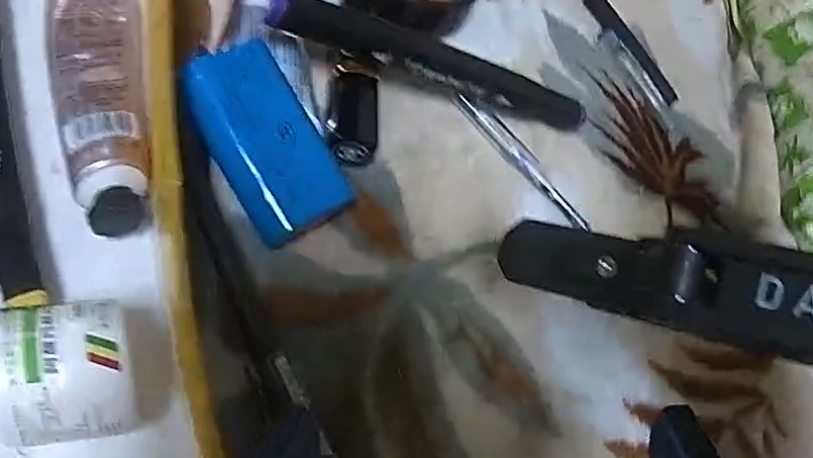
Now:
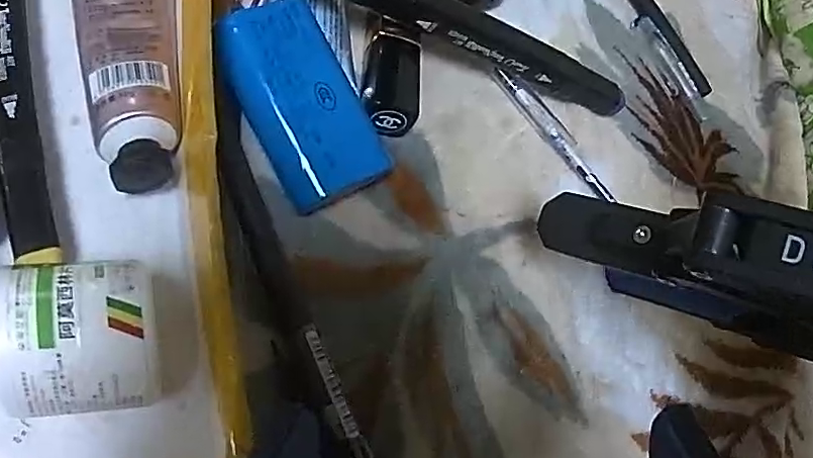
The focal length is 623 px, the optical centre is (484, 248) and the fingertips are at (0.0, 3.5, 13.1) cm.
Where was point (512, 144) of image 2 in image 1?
[474, 167]
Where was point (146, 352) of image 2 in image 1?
[124, 383]
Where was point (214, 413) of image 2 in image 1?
[191, 437]
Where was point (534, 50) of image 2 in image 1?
[494, 74]
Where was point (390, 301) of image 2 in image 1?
[358, 326]
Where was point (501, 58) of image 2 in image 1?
[461, 84]
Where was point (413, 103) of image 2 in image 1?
[374, 134]
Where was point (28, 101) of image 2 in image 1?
[9, 155]
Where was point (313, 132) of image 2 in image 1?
[277, 170]
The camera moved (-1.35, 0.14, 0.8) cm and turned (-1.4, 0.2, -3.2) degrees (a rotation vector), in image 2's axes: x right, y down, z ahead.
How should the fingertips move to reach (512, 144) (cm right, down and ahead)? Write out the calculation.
In image 1: (474, 167)
Lens distortion: small
Corrected for the turn = (474, 167) rotated by (1.4, -0.2, 3.2) degrees = (477, 151)
Parallax in x = 477 - 512 = -35 px
Pixels from centre = 477 - 484 = -7 px
Depth = (focal length * move right - pixels from centre * move ahead) / parallax = (623 * (-1.35) - (-7) * 0.8) / (-35) = (-841.05 - (-5.6)) / (-35) = -835.45 / (-35) = 23.9 cm
Right of the camera = (x - centre x) * depth / focal length = (512 - 484) * 23.9 / 623 = 1.1 cm
Down from the camera = (y - centre y) * depth / focal length = (144 - 248) * 23.9 / 623 = -4.0 cm
Offset = (right, down, depth) - fingertips = (1.1, -4.0, 23.9) - (0.0, 3.5, 13.1) = (1.1, -7.5, 10.8) cm
Between the fingers? no
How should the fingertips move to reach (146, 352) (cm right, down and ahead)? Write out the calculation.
In image 1: (124, 383)
Lens distortion: too large to triangulate
Depth ≈ 11.2 cm
Right of the camera ≈ -6.9 cm
Down from the camera ≈ 2.1 cm
Offset = (right, down, depth) - fingertips = (-6.9, 2.1, 11.2) - (0.0, 3.5, 13.1) = (-6.9, -1.4, -1.9) cm
Between the fingers? no
